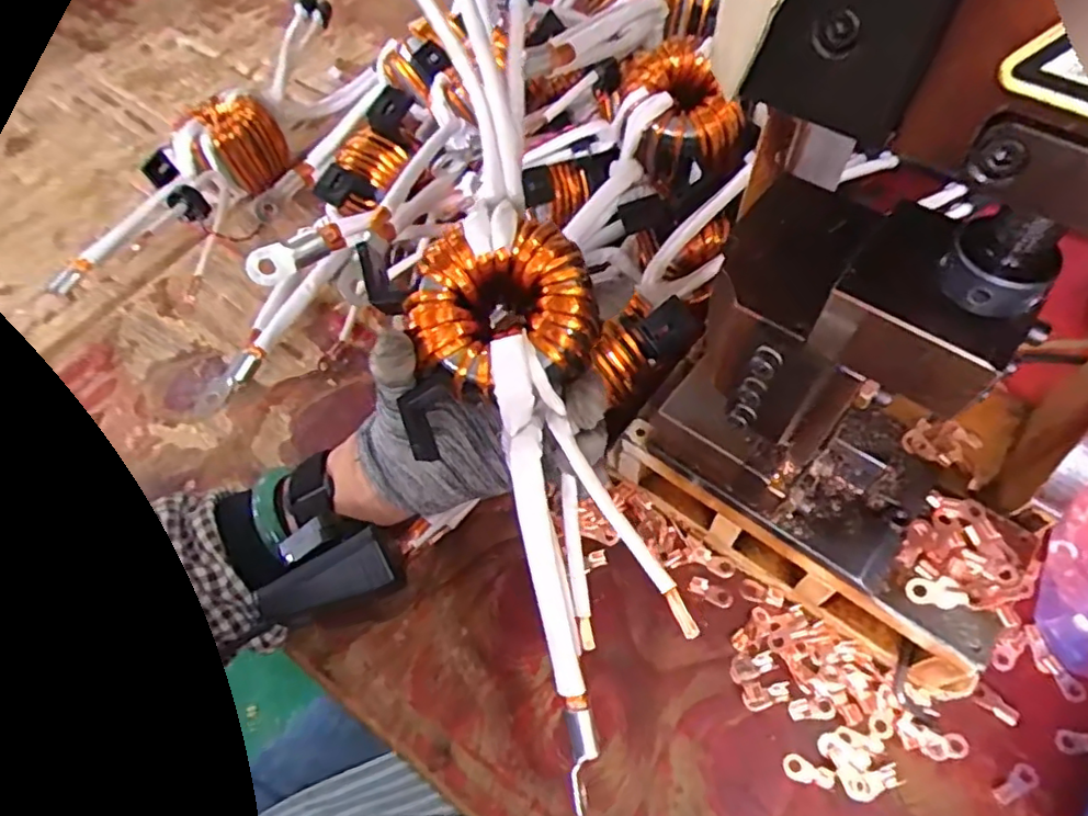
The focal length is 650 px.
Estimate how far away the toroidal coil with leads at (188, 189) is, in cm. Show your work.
Endpoints: (50, 293), (267, 99)
Real size ≈ 24.4 cm
Size in pixels = sqrt((267 - 50)^2 + (293 - 99)^2) = 291 px
Distance = focal length * real size / size in pixels = 650 * 24.4 / 291 = 54.5 cm
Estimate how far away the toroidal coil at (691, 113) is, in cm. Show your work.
Endpoints: (653, 49), (717, 176)
Real size ≈ 9.3 cm
Size in pixels = sqrt((717 - 653)^2 + (176 - 49)^2) = 142 px
Distance = focal length * real size / size in pixels = 650 * 9.3 / 142 = 42.6 cm
